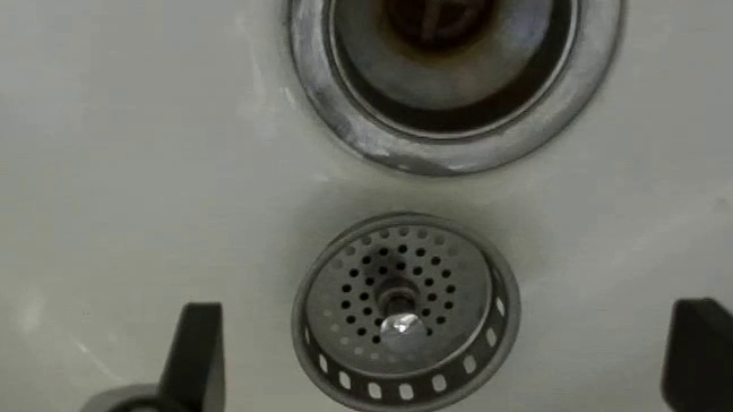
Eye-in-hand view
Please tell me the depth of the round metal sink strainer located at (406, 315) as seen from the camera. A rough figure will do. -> About 32 cm.
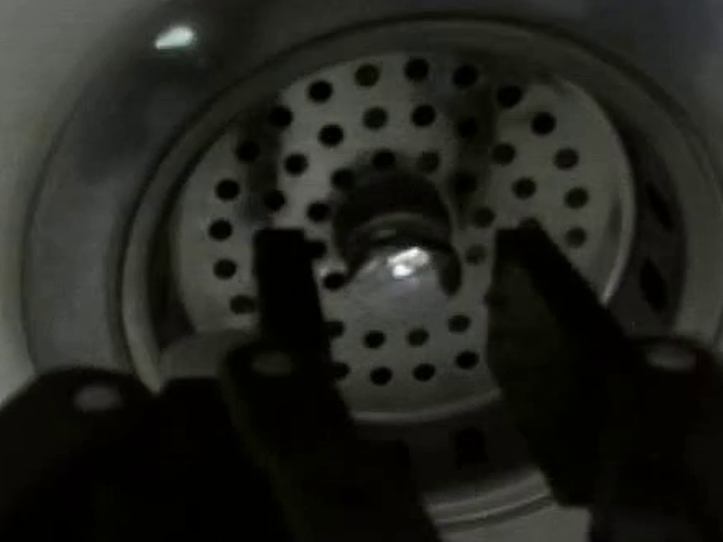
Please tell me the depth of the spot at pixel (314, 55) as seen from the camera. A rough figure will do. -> About 15 cm.
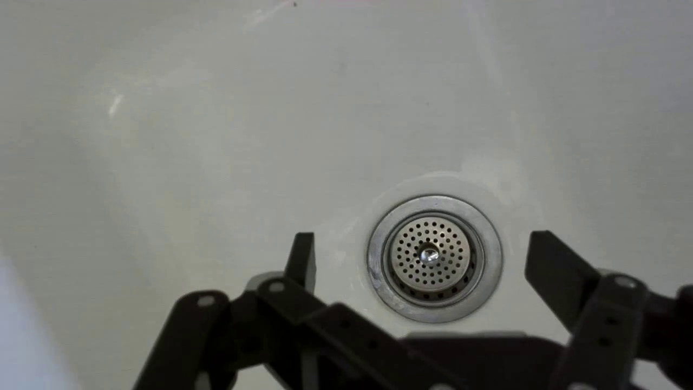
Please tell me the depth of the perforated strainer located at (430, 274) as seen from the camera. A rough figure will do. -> About 34 cm.
